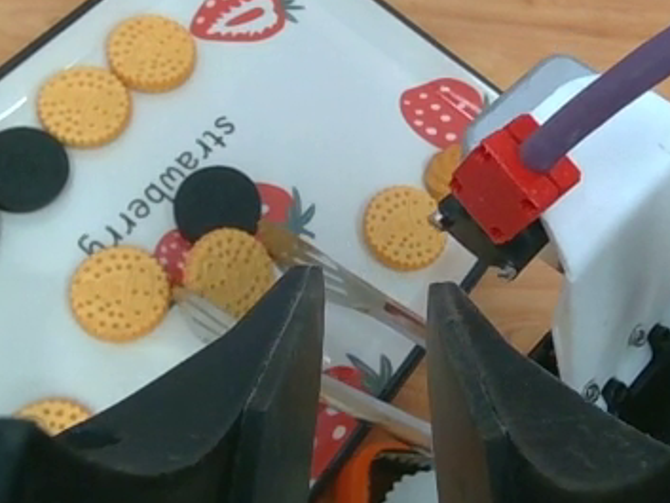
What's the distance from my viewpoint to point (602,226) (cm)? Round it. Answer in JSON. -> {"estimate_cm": 17}
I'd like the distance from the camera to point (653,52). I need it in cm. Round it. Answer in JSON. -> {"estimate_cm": 13}
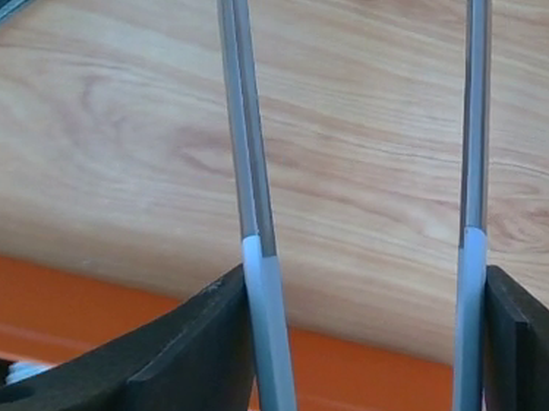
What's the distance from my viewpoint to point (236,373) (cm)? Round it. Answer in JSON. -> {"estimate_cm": 12}
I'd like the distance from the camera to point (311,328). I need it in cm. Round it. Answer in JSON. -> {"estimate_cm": 30}
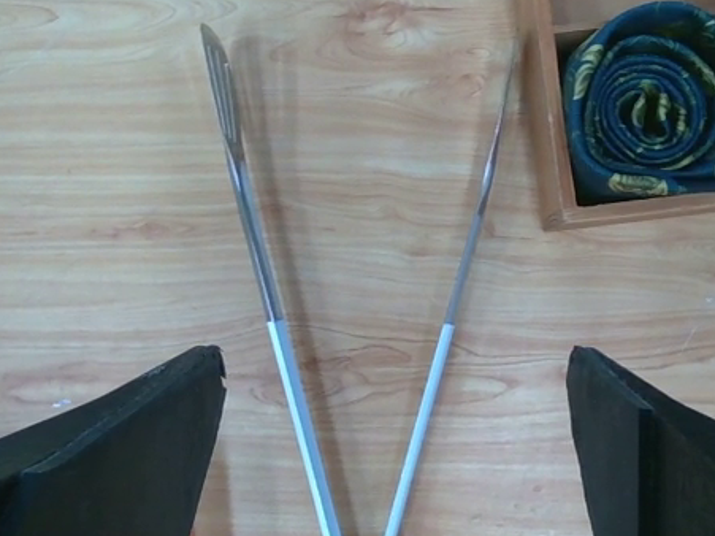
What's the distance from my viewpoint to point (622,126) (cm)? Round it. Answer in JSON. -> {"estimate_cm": 31}
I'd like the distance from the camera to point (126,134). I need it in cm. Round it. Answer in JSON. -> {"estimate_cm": 37}
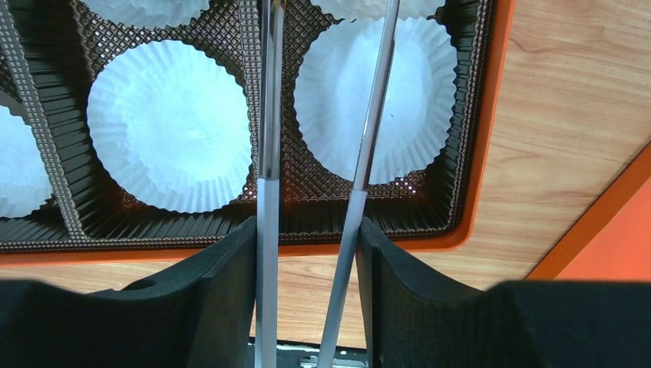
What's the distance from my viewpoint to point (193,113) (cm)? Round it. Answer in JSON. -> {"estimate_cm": 19}
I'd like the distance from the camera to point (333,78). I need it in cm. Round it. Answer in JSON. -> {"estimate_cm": 18}
